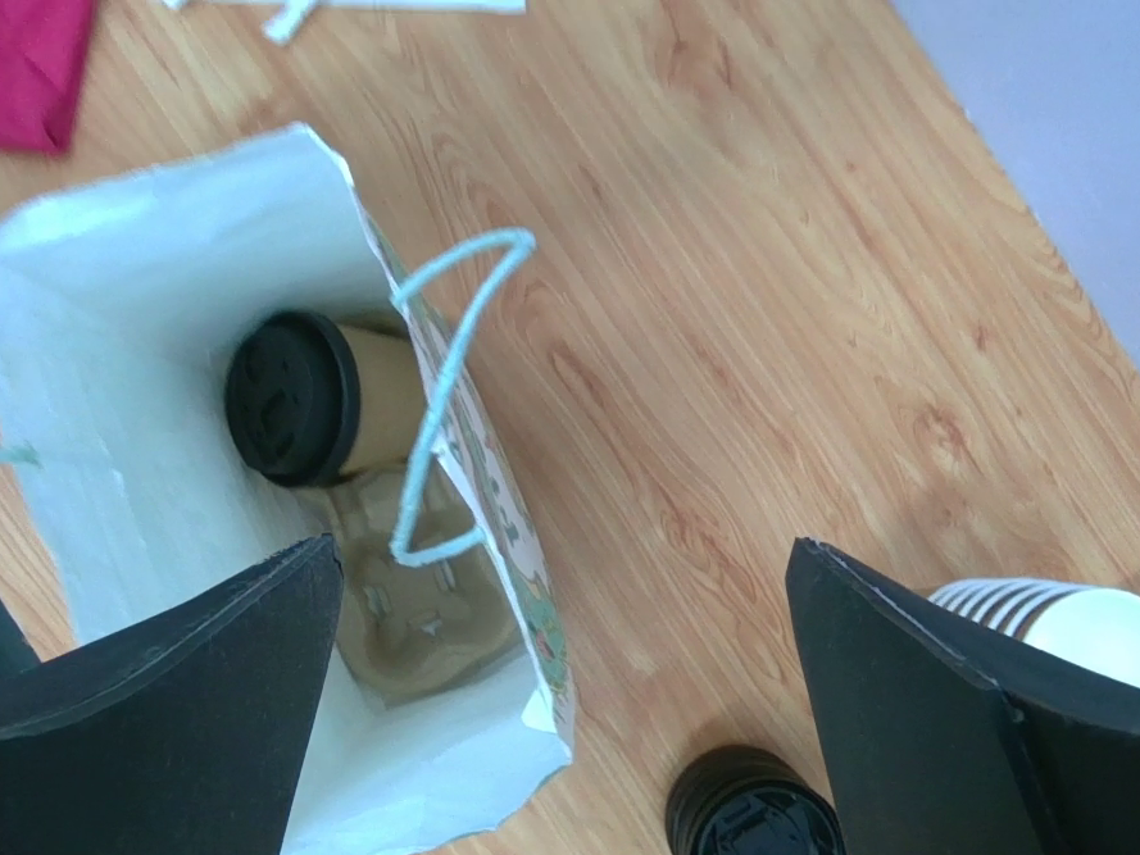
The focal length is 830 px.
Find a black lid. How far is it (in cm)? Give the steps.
Location: (295, 380)
Edges: (292, 313), (292, 486)
Span in the image = 486 − 313 = 173 px
Real span ≈ 8.4 cm
Depth = focal length × real span / span in the image = 830 × 8.4 / 173 = 40.3 cm
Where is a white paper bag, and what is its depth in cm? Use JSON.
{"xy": [135, 271], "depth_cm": 30.1}
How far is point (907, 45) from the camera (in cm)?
58.4
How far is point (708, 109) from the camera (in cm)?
56.2
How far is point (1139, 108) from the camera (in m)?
0.476
